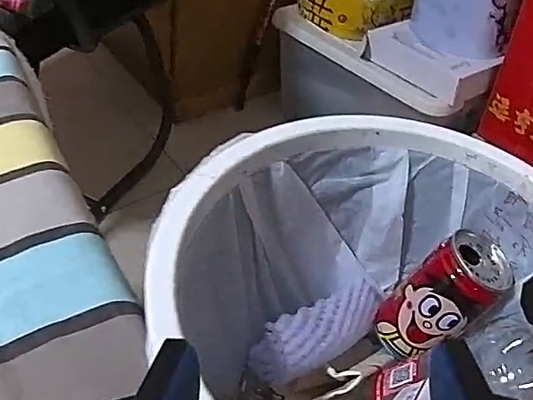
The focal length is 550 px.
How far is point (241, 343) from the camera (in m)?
0.272
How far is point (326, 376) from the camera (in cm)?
29.1
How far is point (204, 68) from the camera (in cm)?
105.2
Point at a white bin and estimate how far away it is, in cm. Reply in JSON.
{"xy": [198, 266], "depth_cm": 23.4}
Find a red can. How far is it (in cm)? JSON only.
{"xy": [466, 274], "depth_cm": 29.4}
